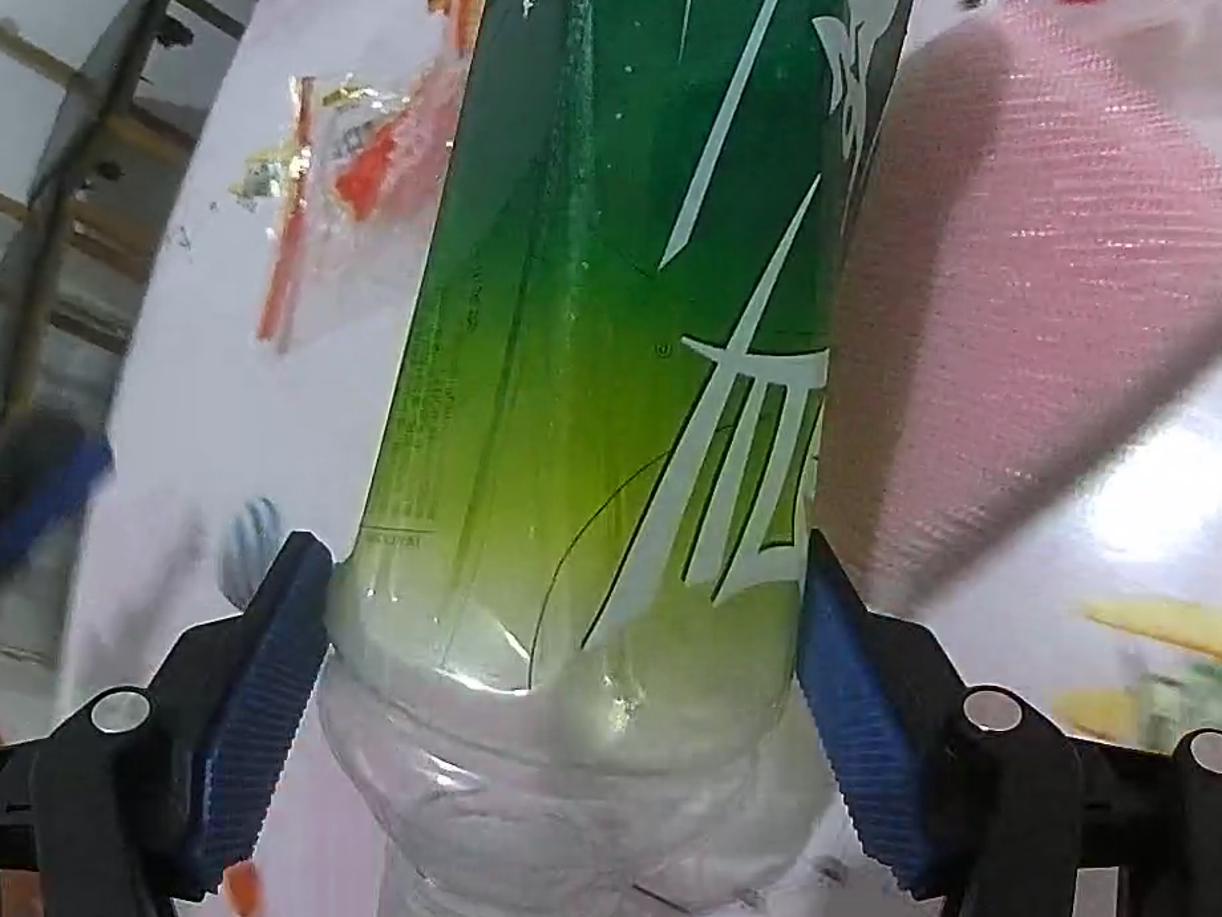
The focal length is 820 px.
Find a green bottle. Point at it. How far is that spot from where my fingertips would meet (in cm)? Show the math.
Where the fingertips would meet: pixel (571, 570), depth ≈ 12.9 cm
Green bottle: pixel (567, 592), depth ≈ 8.7 cm
Forward = object depth − fingertip depth = 8.7 − 12.9 = -4.2 cm
Right of the fingertips ≈ -0.1 cm
Down from the fingertips ≈ -0.9 cm
Straight-line distance = √(forward² + right² + down²) = √((-4.2)² + (-0.1)² + (-0.9)²) = 4.3 cm
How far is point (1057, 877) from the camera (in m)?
0.05
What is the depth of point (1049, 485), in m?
0.12
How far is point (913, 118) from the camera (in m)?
0.16
